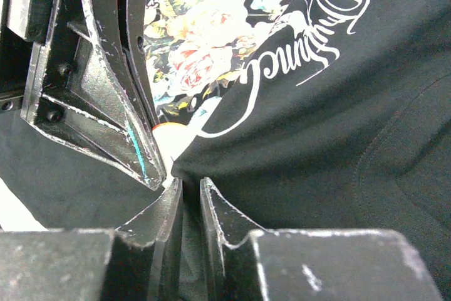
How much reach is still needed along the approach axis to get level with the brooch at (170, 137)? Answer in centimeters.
2.1 cm.
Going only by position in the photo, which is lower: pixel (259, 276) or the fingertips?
Pixel (259, 276).
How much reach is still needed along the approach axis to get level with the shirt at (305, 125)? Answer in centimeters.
4.8 cm.
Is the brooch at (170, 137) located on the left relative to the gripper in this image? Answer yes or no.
Yes.
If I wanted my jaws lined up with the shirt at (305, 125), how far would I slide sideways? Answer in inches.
Right: 3.0 in.
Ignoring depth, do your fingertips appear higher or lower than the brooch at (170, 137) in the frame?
Lower.
